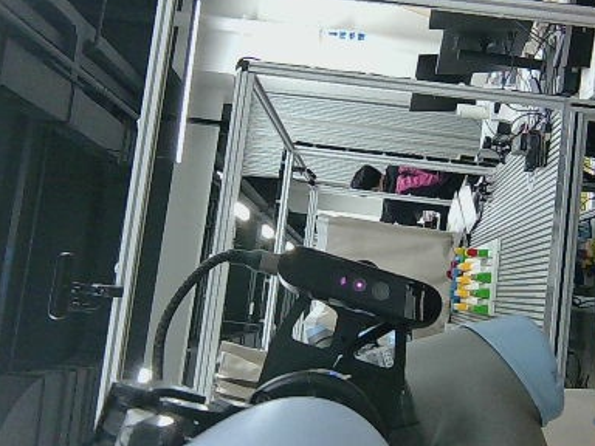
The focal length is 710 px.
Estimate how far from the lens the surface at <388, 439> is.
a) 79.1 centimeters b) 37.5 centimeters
b
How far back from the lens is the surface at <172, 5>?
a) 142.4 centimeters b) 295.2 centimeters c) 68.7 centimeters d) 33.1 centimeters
a
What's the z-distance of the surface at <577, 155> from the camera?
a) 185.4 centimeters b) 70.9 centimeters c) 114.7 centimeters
a
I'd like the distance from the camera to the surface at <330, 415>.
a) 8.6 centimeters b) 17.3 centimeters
b
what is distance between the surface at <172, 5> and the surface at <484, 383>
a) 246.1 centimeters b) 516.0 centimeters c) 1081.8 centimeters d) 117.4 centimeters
d
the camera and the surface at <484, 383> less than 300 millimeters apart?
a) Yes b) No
b
